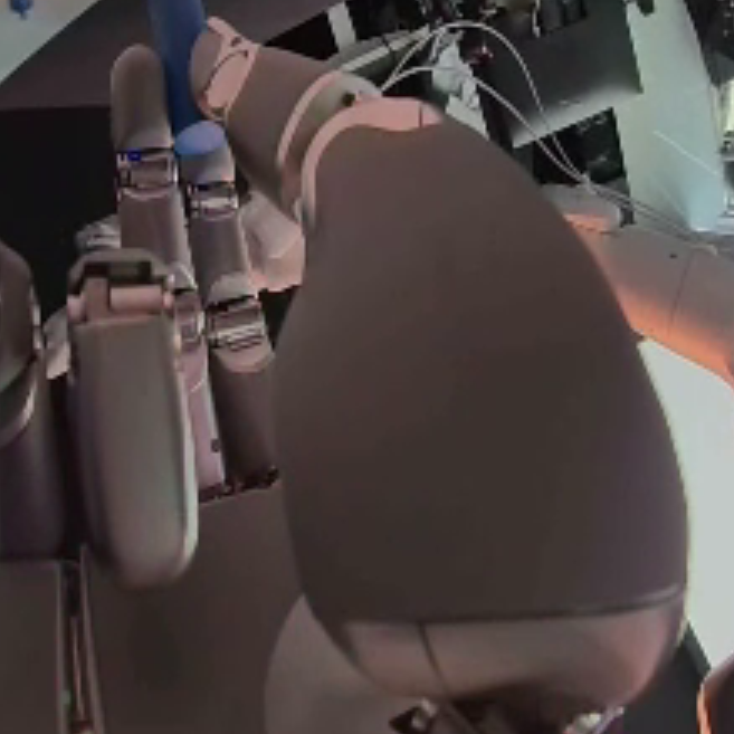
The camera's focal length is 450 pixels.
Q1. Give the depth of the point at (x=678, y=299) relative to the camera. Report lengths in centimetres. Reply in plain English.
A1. 39.8 cm from the camera.

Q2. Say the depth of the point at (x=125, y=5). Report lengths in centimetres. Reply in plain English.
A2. Roughly 28.1 cm from the viewpoint.

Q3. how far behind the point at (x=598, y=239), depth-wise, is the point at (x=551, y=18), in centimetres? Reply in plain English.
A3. It's 84.2 cm deeper.

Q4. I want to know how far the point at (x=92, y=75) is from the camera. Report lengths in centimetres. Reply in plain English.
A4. 38.4 cm, roughly.

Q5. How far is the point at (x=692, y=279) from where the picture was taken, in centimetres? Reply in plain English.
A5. The depth is 38.8 cm.

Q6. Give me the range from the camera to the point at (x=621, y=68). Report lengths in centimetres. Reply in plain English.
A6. About 131.6 cm.

